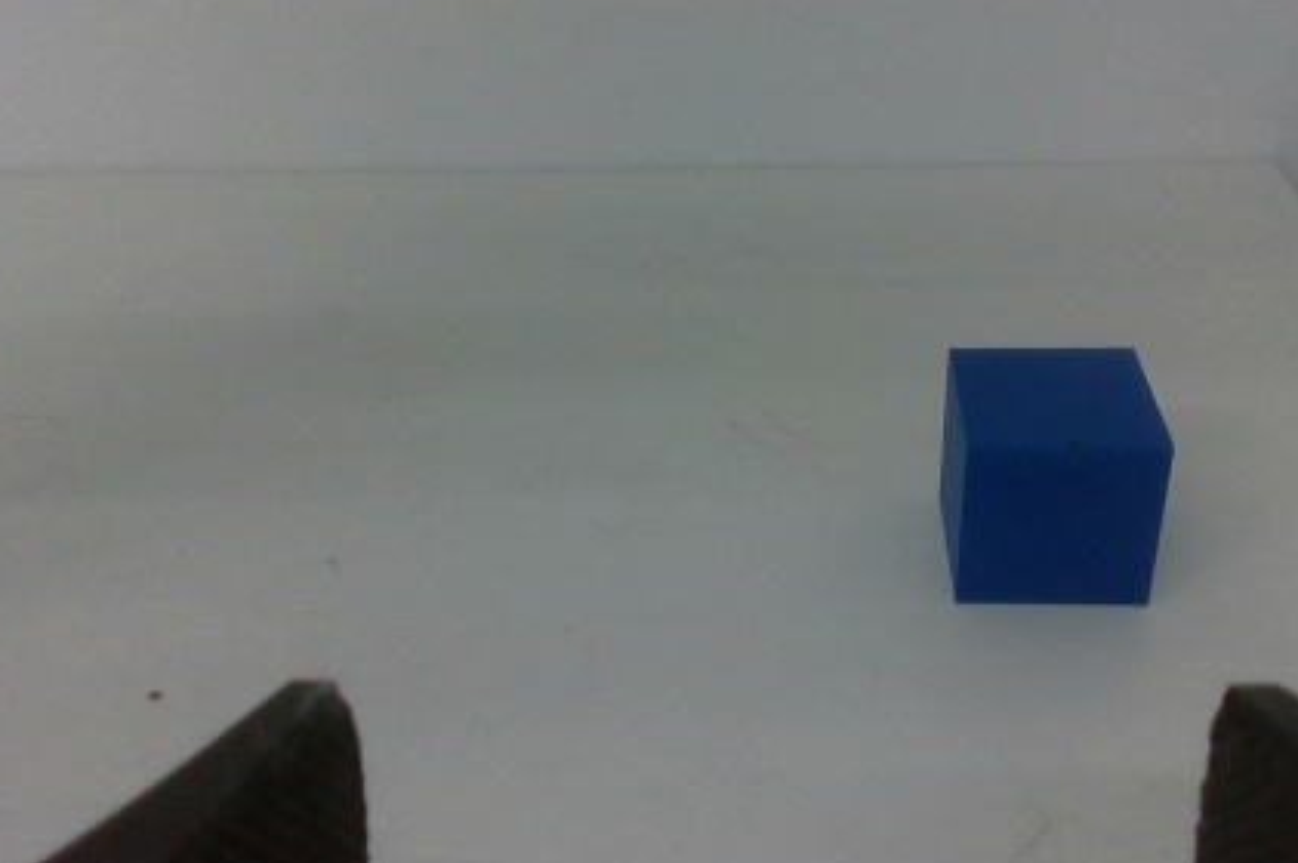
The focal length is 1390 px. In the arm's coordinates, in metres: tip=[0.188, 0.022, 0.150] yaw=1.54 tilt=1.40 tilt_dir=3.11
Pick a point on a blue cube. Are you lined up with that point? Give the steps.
Blue cube: at (1059, 473)
Where the gripper would land if it went straight down: below the image
Error right in the image ≈ 0.080 m
Error up in the image ≈ 0.209 m
Image right, in the arm's axes = (cos(yaw), sin(yaw)) = (cos(1.54), sin(1.54)) = (0.031, 1.000)
Image up, in the arm's axes = (-sin(yaw), cos(yaw)) = (-1.000, 0.031)
Move = error right * image right + error up * image up = 0.080 * (0.031, 1.000) + 0.209 * (-1.000, 0.031) = (-0.207, 0.086) m
Goal = tip + move = (0.188, 0.022) + (-0.207, 0.086) = (-0.019, 0.108) m
Distance to move = sqrt((-0.207)^2 + 0.086^2) = 0.224 m
Lined up (within 0.02 m)? 0.224 >= 0.02, so no
